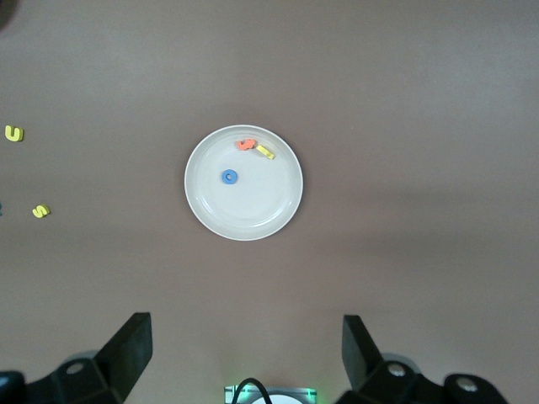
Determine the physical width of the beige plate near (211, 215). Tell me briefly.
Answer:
7.8 in
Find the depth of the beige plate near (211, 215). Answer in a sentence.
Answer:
I'd estimate 22.8 in.
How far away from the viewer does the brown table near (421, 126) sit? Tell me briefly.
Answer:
21.3 in from the camera.
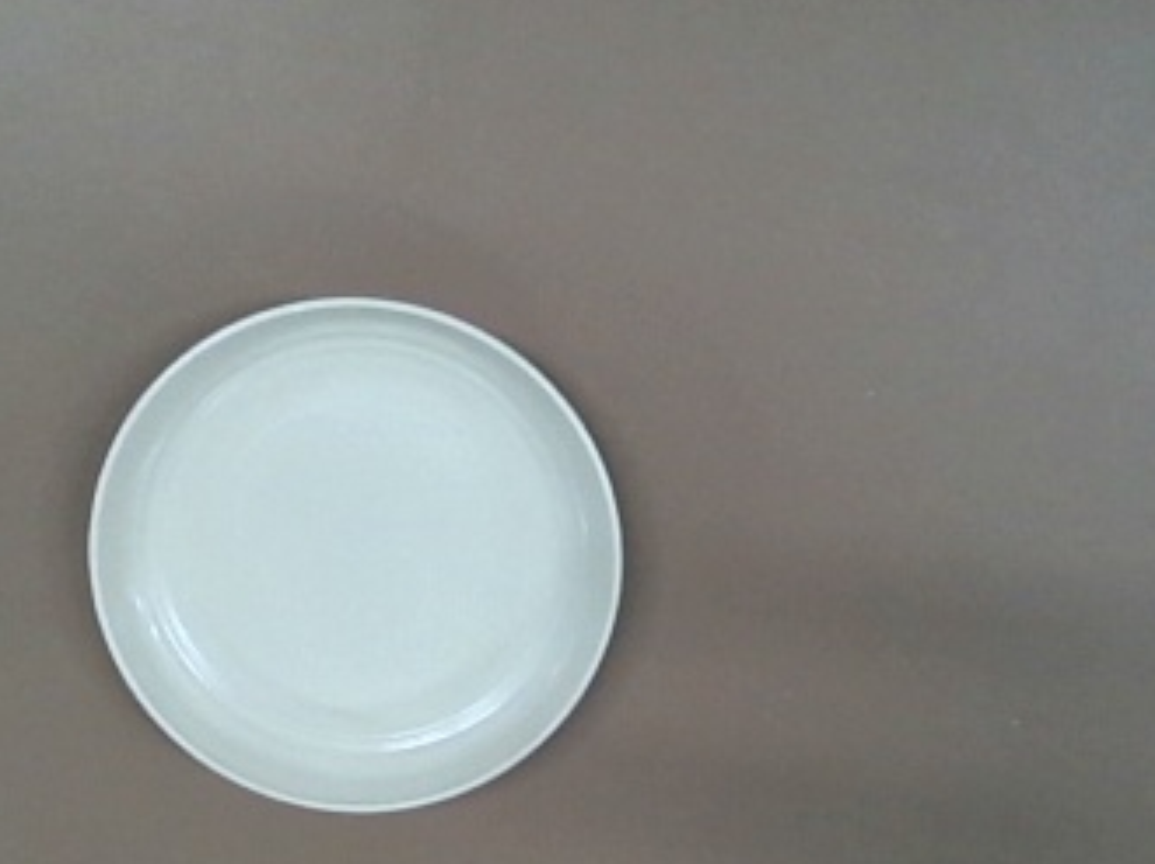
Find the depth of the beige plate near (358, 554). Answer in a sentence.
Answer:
I'd estimate 20.7 in.
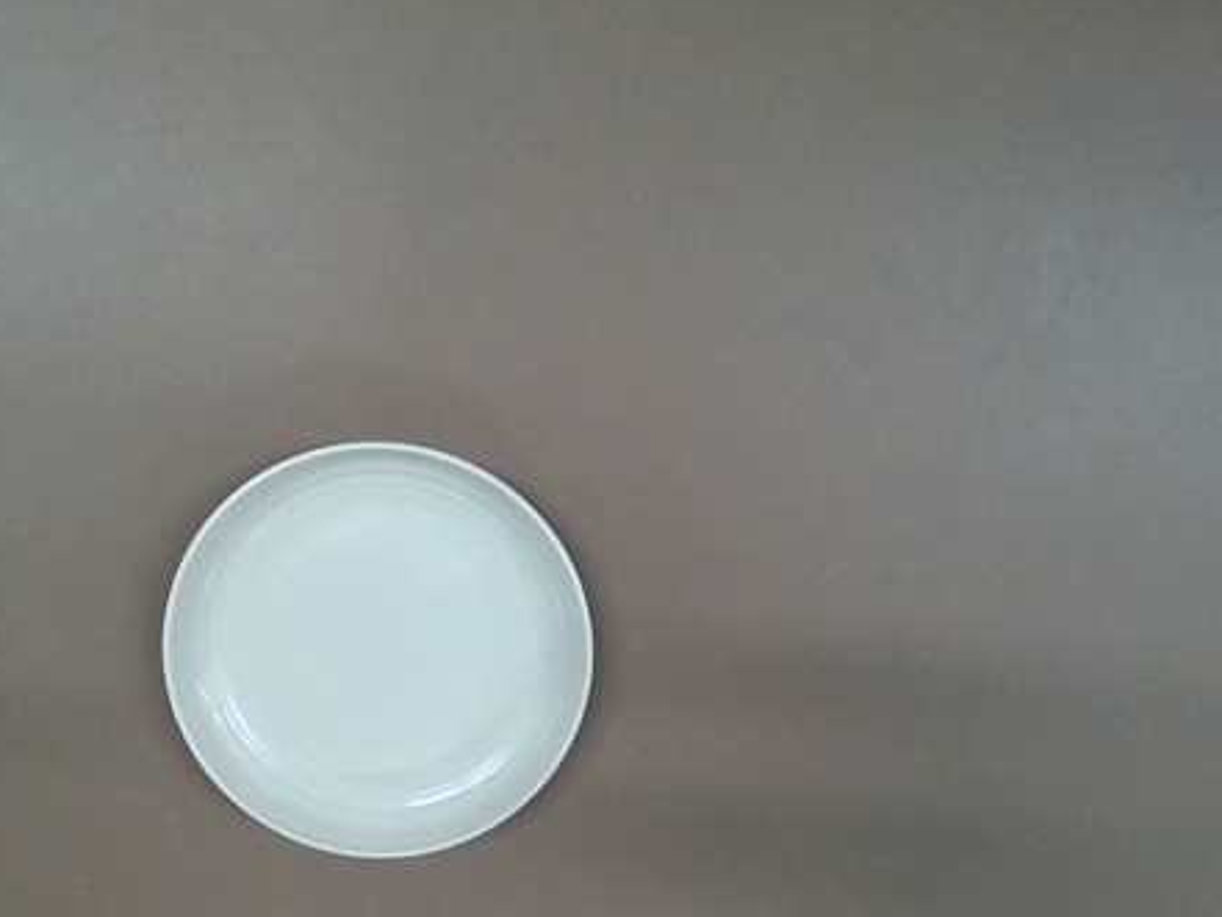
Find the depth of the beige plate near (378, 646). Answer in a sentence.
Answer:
I'd estimate 20.3 in.
